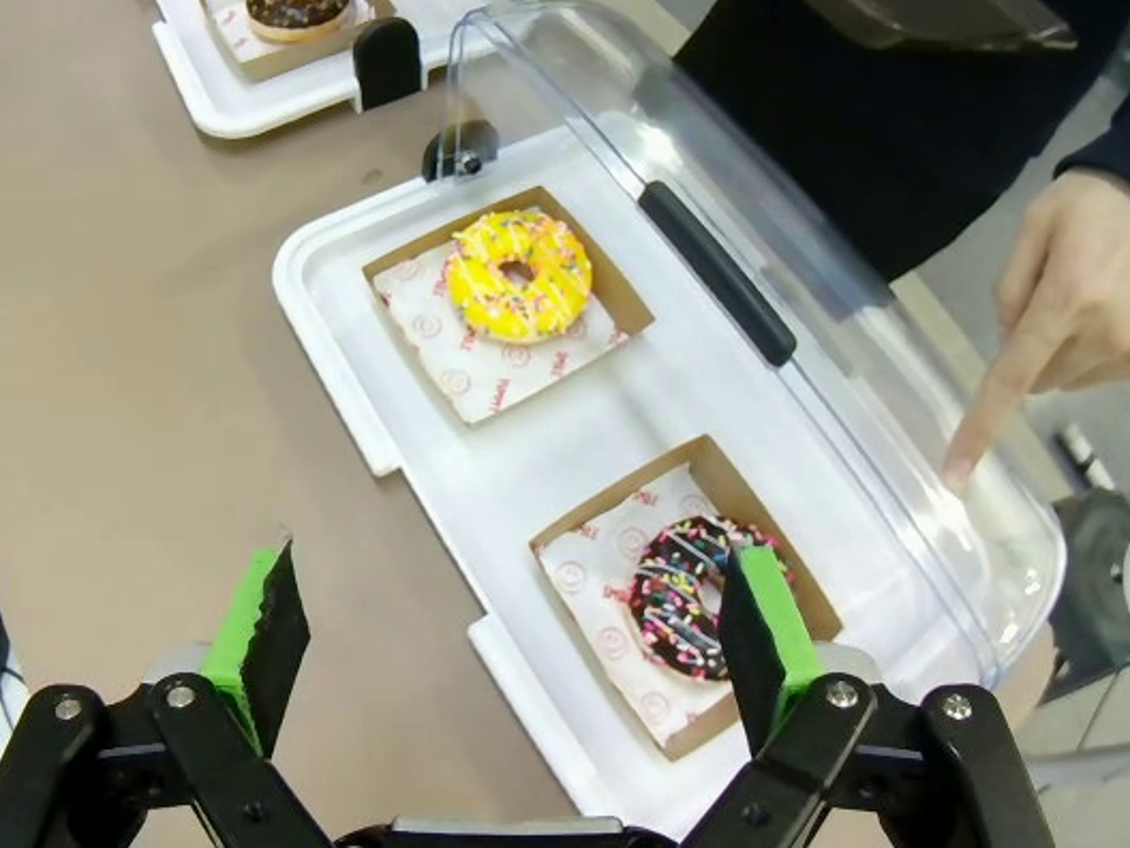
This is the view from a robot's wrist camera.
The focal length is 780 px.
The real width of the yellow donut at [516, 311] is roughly 3.6 in.
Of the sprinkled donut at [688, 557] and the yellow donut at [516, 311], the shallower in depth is the sprinkled donut.
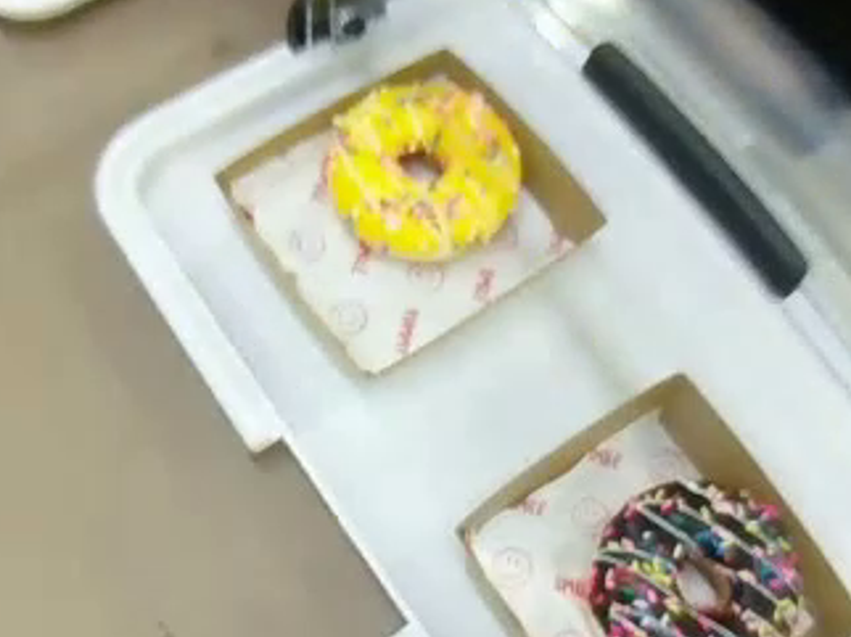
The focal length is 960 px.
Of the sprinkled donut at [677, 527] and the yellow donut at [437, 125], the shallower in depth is the sprinkled donut.
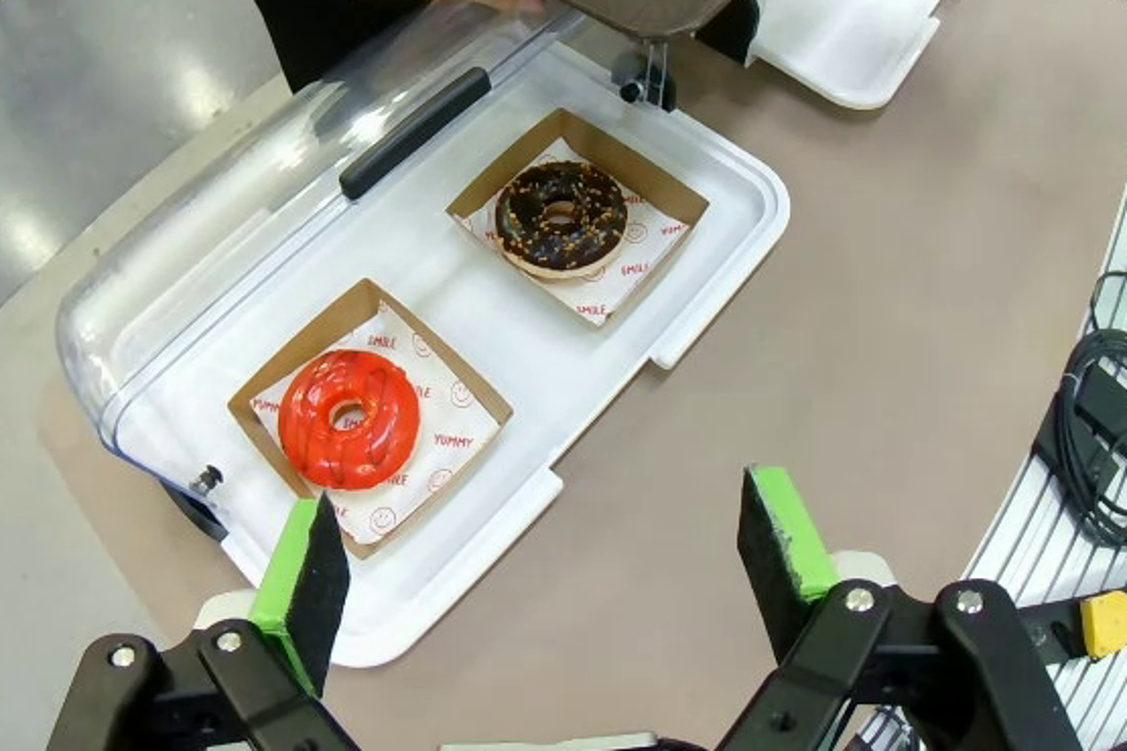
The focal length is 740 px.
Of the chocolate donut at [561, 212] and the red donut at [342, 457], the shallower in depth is the red donut.
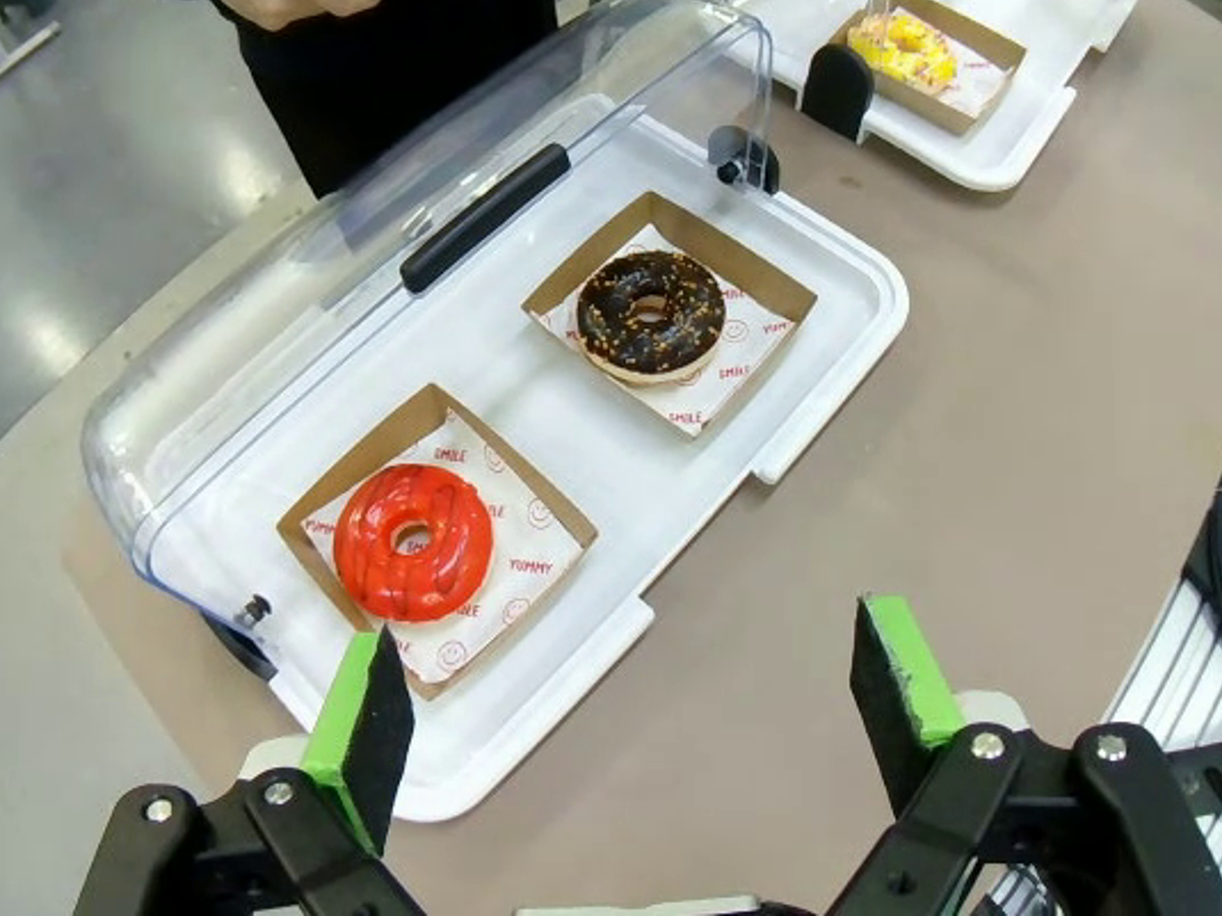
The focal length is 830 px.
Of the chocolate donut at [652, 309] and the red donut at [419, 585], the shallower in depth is the red donut.
